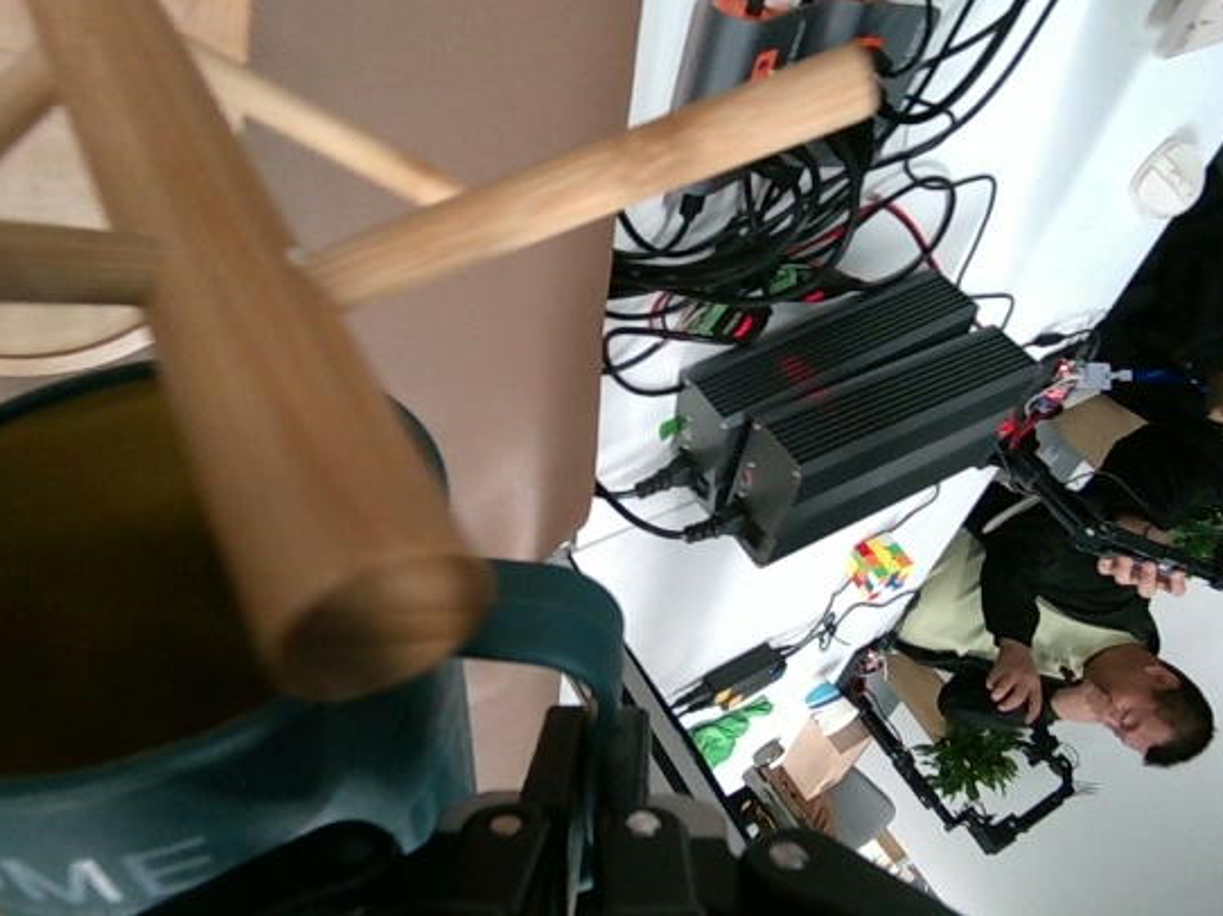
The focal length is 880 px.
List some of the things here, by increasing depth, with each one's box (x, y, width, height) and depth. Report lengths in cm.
- black power supply: [727, 327, 315, 239]; 57.7 cm
- white round plastic object: [1130, 138, 75, 81]; 79.2 cm
- colorful puzzle cube: [848, 535, 64, 65]; 110.9 cm
- black power adapter: [672, 643, 116, 70]; 119.8 cm
- cardboard box: [778, 717, 95, 84]; 172.5 cm

